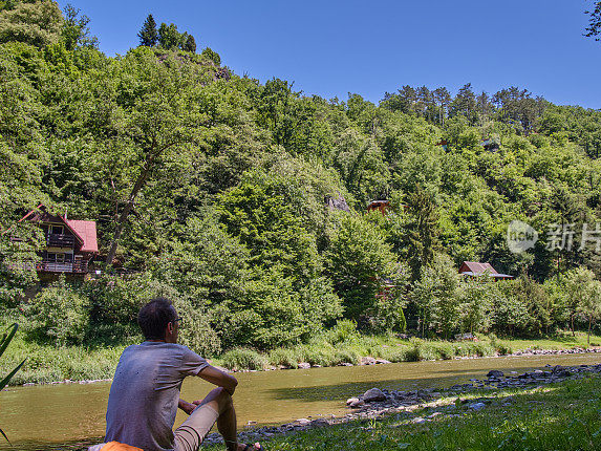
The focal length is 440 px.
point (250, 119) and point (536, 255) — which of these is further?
point (536, 255)

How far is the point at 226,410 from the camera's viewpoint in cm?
497

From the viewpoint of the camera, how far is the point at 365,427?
712cm

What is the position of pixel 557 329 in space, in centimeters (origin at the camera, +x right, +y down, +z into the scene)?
(3213, 1303, 5296)

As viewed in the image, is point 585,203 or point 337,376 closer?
point 337,376

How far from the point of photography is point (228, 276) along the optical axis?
34641 mm

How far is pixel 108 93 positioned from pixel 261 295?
82.5 feet

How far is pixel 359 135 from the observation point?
7465cm

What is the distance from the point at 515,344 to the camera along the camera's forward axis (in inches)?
1763

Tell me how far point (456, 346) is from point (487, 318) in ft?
42.6

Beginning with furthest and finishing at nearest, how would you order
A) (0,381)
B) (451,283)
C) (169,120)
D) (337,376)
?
(451,283)
(169,120)
(337,376)
(0,381)

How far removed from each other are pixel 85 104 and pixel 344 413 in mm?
38720

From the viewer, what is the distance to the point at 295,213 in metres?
45.5

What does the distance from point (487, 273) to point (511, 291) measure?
14.8ft

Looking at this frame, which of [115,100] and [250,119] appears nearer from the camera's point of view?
[115,100]

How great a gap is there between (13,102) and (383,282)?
3729 centimetres

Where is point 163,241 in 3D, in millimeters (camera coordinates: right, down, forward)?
(-10905, 1311, 35450)

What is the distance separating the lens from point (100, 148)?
33109 mm

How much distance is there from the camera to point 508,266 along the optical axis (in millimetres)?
67185

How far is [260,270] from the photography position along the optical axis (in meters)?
37.5

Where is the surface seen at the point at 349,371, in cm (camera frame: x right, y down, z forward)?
(308, 905, 2674)

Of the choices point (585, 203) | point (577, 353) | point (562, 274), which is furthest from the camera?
point (585, 203)

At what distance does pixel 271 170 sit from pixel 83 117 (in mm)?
17638
